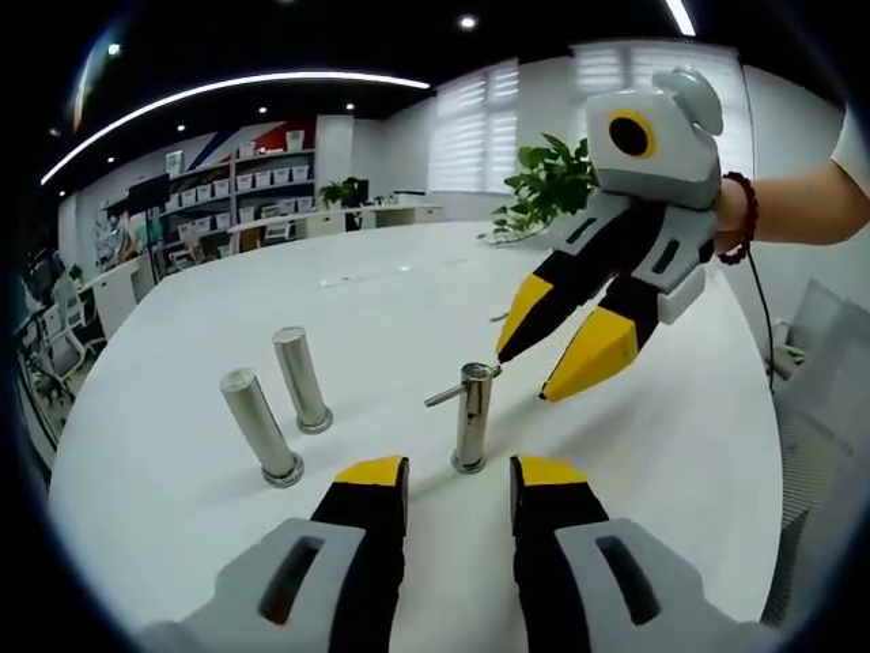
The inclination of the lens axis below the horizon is 26°.
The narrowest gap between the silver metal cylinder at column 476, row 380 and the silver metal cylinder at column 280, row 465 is 8 cm.
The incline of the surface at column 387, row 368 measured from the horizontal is 0°.
